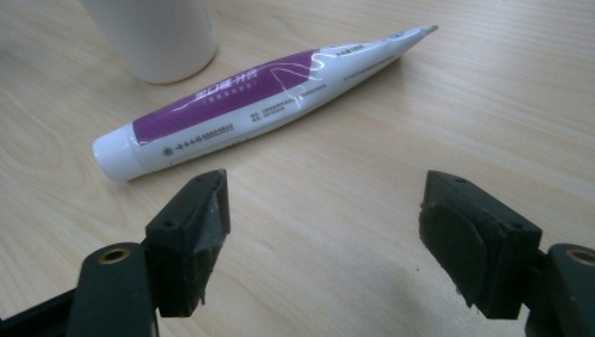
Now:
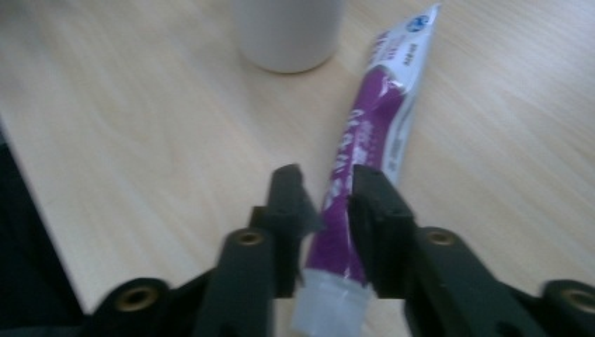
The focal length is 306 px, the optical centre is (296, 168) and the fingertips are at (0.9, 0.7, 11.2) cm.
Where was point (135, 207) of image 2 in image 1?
[49, 219]
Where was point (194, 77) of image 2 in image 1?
[98, 108]
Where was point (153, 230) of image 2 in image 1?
[67, 234]
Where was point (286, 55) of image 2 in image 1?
[165, 62]
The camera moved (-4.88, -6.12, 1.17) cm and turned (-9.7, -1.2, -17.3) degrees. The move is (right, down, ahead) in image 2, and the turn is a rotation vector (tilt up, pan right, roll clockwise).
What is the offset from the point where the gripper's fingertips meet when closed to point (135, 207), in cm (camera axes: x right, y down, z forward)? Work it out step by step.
In image 1: (49, 219)
Lens distortion: small
With the camera's turn undone = (49, 219) rotated by (9.7, 1.2, 17.3) degrees = (62, 93)
Shift in y = 93 - 207 = -114 px
Pixels from centre = 93 - 168 = -75 px
Depth = (focal length * move down - pixels from centre * move ahead) / shift = (306 * (-6.12) - (-75) * 1.17) / (-114) = (-1872.72 - (-87.75)) / (-114) = -1784.97 / (-114) = 15.7 cm
Right of the camera = (x - centre x) * depth / focal length = (135 - 296) * 15.7 / 306 = -8.3 cm
Down from the camera = (y - centre y) * depth / focal length = (207 - 168) * 15.7 / 306 = 2.0 cm
Offset = (right, down, depth) - fingertips = (-8.3, 2.0, 15.7) - (0.9, 0.7, 11.2) = (-9.2, 1.3, 4.5) cm
Would closing now pinch that exact spot? no
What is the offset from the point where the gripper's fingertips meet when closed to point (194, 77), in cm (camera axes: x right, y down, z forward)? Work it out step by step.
In image 1: (98, 108)
Lens distortion: small
With the camera's turn undone = (98, 108) rotated by (9.7, 1.2, 17.3) degrees = (130, -6)
Shift in y = -6 - 77 = -83 px
Pixels from centre = -6 - 168 = -174 px
Depth = (focal length * move down - pixels from centre * move ahead) / shift = (306 * (-6.12) - (-174) * 1.17) / (-83) = (-1872.72 - (-203.58)) / (-83) = -1669.14 / (-83) = 20.1 cm
Right of the camera = (x - centre x) * depth / focal length = (194 - 296) * 20.1 / 306 = -6.7 cm
Down from the camera = (y - centre y) * depth / focal length = (77 - 168) * 20.1 / 306 = -6.0 cm
Offset = (right, down, depth) - fingertips = (-6.7, -6.0, 20.1) - (0.9, 0.7, 11.2) = (-7.6, -6.7, 8.9) cm
Would closing now pinch that exact spot? no
